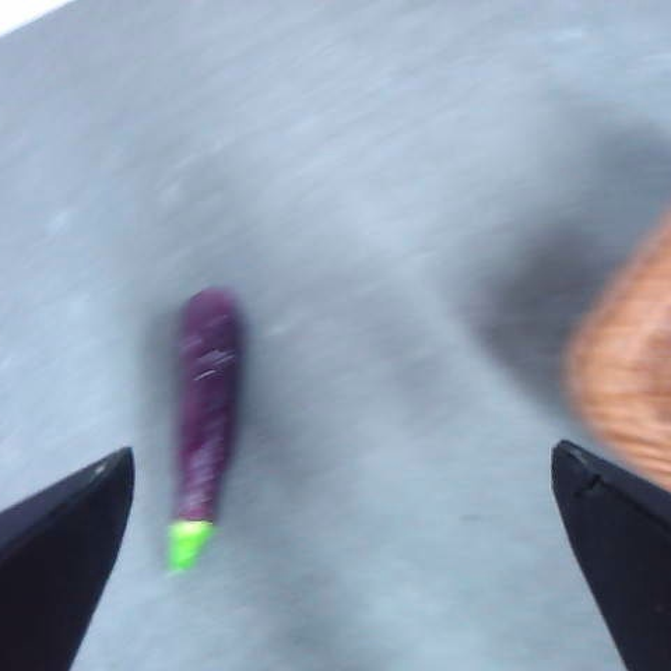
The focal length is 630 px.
- How much length does the eggplant have?
- Roughly 17.2 cm
- Quick one: depth of the eggplant?
- Roughly 38.2 cm
